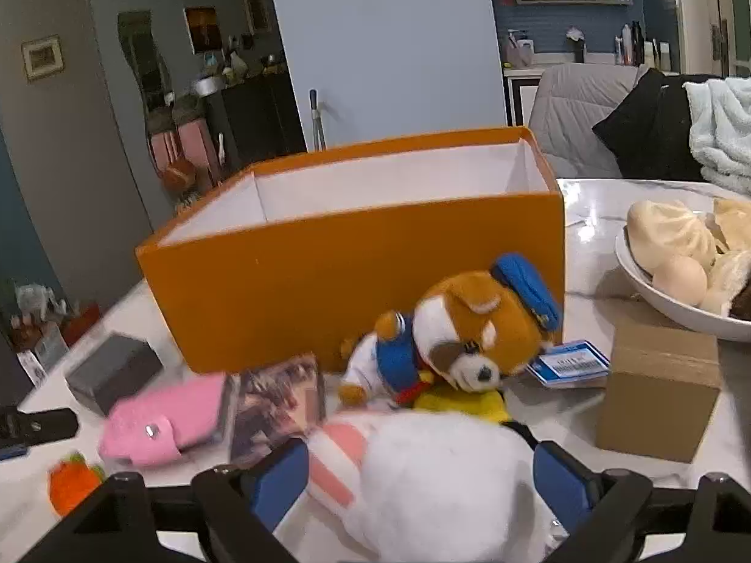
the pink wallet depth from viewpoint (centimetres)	26.5
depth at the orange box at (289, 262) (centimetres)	27.3
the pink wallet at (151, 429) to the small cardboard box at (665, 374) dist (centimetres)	30.9
